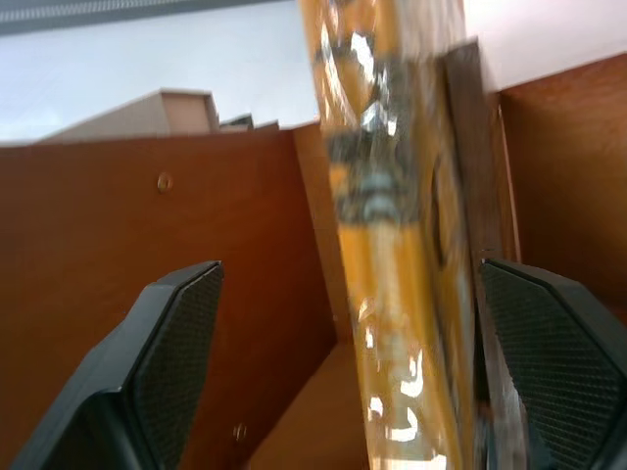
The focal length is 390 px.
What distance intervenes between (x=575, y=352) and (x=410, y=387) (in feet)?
0.125

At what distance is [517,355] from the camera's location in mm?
89

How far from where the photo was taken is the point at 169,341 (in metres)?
0.073

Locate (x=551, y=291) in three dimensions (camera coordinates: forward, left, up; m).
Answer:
(0.075, -0.047, -0.011)

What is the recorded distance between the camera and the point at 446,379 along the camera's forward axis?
0.095 metres

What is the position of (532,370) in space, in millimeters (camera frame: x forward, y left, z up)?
(83, -47, -29)

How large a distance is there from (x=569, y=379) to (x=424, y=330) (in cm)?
3.0

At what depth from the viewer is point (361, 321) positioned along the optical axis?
92 millimetres

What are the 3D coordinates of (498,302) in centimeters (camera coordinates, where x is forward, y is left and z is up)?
(9.6, -4.6, -1.6)

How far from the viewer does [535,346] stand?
0.082 meters

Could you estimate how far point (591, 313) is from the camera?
70 millimetres

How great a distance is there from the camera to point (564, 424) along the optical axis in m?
0.072

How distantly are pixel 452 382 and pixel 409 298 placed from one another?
3.0 centimetres

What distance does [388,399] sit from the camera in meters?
0.097

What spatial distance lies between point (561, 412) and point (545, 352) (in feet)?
0.037

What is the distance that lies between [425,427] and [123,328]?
74mm

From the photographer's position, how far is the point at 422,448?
9.6cm
